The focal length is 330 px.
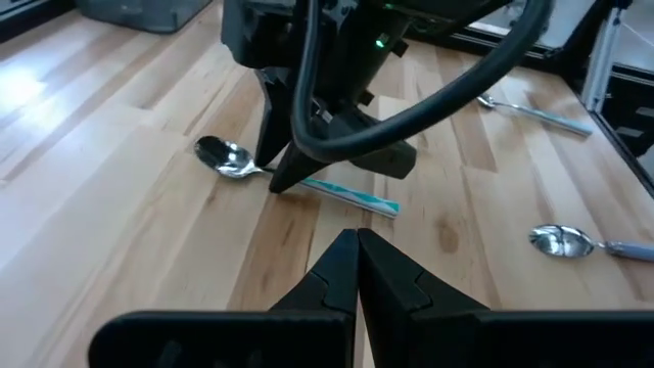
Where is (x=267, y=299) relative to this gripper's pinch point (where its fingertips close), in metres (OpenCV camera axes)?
(-0.050, 0.053, 0.103)

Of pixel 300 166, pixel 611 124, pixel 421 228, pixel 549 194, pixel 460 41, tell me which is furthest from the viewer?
pixel 611 124

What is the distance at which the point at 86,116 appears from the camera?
0.297m

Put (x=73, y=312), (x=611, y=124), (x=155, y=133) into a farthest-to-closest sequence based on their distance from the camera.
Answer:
1. (x=611, y=124)
2. (x=155, y=133)
3. (x=73, y=312)

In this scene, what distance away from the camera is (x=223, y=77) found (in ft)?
1.241

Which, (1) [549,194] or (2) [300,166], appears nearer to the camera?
(2) [300,166]

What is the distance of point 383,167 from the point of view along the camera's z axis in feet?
0.653

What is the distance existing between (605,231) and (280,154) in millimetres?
319

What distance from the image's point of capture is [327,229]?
25.9 cm

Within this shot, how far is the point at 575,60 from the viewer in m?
0.540

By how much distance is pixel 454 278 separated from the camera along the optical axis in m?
0.248

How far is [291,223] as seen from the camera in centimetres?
25.7

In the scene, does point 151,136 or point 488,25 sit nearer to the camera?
point 151,136

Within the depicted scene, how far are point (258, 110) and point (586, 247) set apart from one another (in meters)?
0.335

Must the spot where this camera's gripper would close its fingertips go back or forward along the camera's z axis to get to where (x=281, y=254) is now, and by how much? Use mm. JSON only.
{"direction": "forward", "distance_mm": 127}

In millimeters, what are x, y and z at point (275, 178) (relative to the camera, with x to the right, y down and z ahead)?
(-43, -7, 264)

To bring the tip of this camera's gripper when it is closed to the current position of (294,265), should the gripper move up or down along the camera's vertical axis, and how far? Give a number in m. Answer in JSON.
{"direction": "down", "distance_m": 0.036}

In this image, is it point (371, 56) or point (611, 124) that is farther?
point (611, 124)

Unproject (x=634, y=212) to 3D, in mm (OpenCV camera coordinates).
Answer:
(319, 26, 343)

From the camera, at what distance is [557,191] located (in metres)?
0.344

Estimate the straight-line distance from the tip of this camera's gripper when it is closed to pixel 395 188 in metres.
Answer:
0.202

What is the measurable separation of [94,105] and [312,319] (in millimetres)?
362

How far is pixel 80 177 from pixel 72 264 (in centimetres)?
7.8

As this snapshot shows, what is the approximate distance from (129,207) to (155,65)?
0.204 meters

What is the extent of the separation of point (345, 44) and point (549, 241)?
0.241 meters

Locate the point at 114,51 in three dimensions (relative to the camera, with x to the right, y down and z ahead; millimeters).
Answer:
(-246, -155, 376)

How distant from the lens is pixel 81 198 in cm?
23.8
